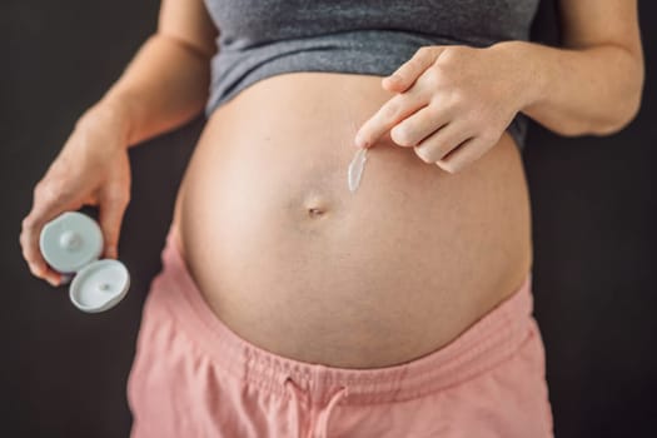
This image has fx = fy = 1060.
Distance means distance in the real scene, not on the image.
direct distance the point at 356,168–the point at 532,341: 23.9 cm.
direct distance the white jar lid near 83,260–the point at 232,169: 15.1 cm.
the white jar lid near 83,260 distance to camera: 91.7 cm.
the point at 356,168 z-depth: 88.3 cm.
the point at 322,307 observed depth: 89.7 cm.
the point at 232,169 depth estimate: 93.5 cm.
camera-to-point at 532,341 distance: 96.7 cm.
